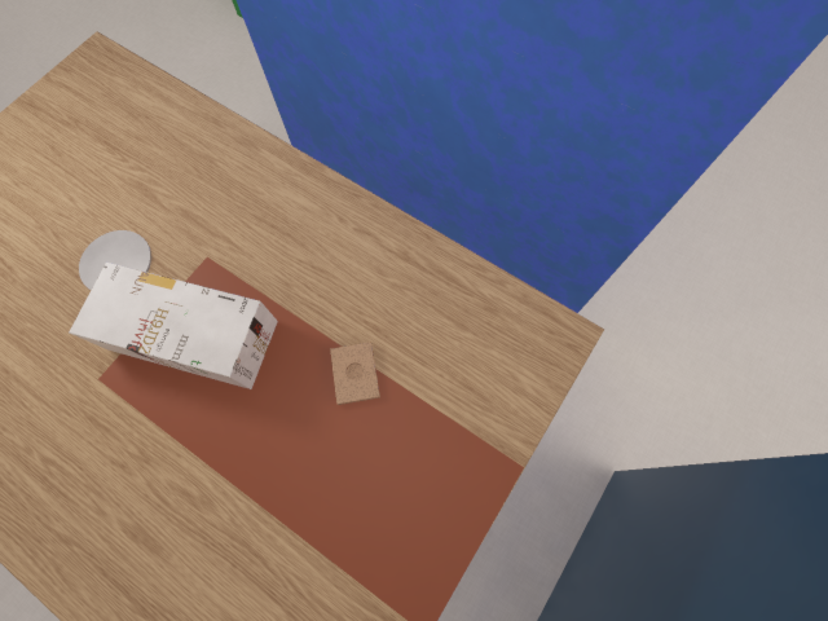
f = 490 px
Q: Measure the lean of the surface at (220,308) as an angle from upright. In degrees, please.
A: 90
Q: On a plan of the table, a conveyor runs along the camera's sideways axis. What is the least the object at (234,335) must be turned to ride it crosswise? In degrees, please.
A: 72
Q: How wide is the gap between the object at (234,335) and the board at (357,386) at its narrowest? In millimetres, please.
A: 78
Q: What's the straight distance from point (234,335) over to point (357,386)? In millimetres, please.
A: 152
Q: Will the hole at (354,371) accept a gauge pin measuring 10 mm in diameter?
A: yep
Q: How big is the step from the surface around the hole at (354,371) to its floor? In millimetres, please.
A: 5
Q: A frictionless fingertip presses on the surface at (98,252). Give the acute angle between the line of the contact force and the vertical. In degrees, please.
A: 0
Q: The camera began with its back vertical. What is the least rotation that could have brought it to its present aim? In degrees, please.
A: 70
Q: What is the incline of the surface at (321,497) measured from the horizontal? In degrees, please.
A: 0
